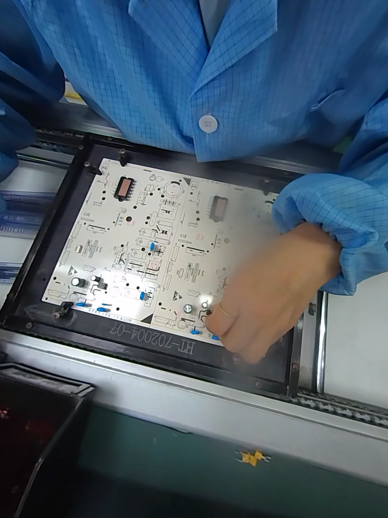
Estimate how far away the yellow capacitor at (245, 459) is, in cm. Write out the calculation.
Edge pixels: (235, 458), (256, 458)
Actual size ≈ 2.0 cm
Apparent size = 256 − 235 = 21 px
Focal length ≈ 200 px
Distance from the camera = focal length × actual size ÷ apparent size = 200 × 2.0 ÷ 21 = 19.0 cm
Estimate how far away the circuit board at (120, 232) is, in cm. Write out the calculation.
Edge pixels: (144, 166), (98, 313)
Actual size ≈ 19.7 cm
Apparent size = √((144 − 98)² + (313 − 166)²) = 154 px
Distance from the camera = focal length × actual size ÷ apparent size = 200 × 19.7 ÷ 154 = 25.6 cm
